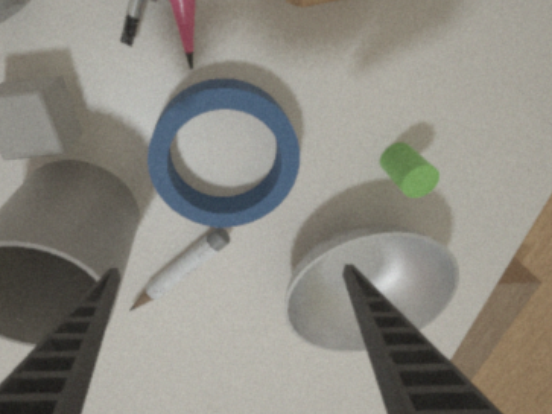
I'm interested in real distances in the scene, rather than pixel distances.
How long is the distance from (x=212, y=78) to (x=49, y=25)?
0.097 metres

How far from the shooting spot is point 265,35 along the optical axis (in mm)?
210

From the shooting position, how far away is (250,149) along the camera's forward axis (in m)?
0.249

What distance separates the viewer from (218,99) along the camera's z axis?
202 mm

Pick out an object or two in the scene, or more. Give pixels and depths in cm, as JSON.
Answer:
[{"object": "mug", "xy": [55, 221], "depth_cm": 17.5}, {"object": "block", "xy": [29, 117], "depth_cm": 17.5}, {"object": "bolt", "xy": [136, 3], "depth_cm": 17.7}, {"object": "cylinder", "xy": [409, 169], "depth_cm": 23.8}]

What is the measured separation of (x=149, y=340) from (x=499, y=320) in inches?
60.79

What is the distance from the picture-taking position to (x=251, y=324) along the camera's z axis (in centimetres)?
35.8

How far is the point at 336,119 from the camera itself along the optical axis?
0.248 metres

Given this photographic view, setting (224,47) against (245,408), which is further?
(245,408)

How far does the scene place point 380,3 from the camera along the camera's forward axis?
0.698 feet

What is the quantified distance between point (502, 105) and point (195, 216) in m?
0.229

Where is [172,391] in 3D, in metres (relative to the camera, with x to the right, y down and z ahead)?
(-0.131, 0.232, 0.410)

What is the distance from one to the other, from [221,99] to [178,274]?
0.153 meters

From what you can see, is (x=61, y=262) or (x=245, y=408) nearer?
(x=61, y=262)

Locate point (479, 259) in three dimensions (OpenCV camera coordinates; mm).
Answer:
(190, 50, 351)

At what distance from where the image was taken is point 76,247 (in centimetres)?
17.1

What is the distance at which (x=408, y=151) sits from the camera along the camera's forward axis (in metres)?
0.253
